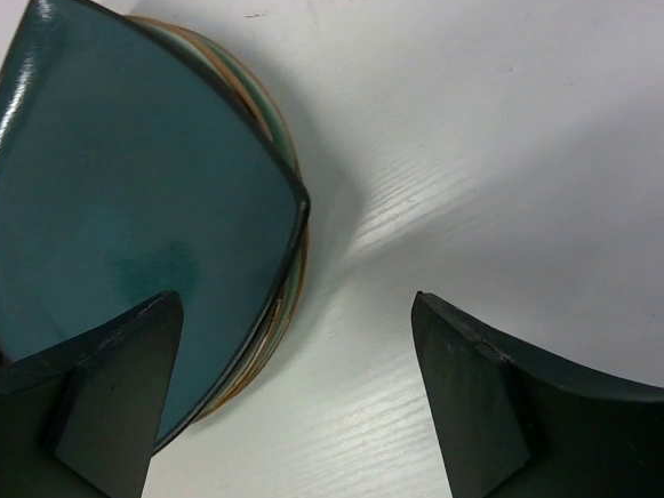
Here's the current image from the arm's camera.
**Question:** After going 10 centimetres forward, am I still short of the teal plate at <127, 195>?
**Answer:** No

**Question:** can u tell if the teal plate at <127, 195> is left or right of gripper
**Answer:** Left

